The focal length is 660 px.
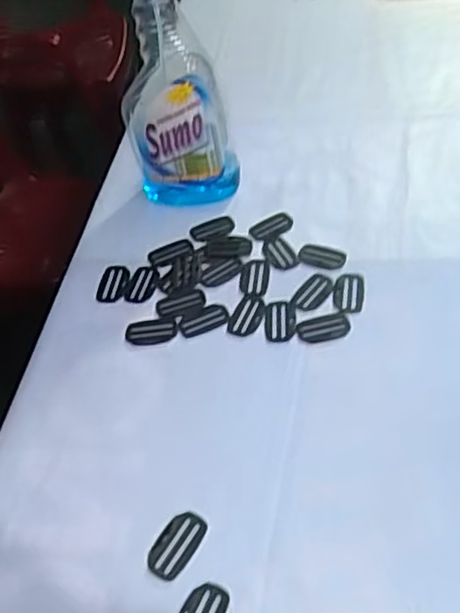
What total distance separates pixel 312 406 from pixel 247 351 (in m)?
0.081

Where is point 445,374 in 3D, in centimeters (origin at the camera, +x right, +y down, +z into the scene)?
(17.5, 5.5, 52.2)

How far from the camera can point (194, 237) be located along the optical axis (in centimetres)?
68.0

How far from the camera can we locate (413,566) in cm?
43.1

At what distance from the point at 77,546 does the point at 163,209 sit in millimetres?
369

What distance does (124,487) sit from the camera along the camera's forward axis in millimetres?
504

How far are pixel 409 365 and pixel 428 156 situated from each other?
0.979ft

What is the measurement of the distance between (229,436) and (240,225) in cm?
25.2

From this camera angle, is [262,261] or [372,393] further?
[262,261]

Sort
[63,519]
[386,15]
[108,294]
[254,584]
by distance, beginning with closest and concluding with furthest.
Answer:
1. [254,584]
2. [63,519]
3. [108,294]
4. [386,15]

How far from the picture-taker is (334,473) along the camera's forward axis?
48.8cm

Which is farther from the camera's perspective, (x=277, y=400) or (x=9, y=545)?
(x=277, y=400)

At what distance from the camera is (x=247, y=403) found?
53.9 cm

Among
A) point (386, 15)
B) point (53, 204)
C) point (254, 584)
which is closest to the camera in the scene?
point (254, 584)

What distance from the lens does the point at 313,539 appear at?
0.457 meters

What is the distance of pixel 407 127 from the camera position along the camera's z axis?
768mm

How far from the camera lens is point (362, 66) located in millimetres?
864

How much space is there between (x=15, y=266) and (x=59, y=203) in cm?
15.8

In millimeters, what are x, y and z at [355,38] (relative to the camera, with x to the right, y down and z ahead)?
(183, -391, 930)

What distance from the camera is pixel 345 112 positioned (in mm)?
784

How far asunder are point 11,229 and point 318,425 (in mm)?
1036

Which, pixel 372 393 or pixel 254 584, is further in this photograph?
pixel 372 393

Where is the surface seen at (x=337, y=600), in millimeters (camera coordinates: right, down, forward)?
(69, 189, 426)
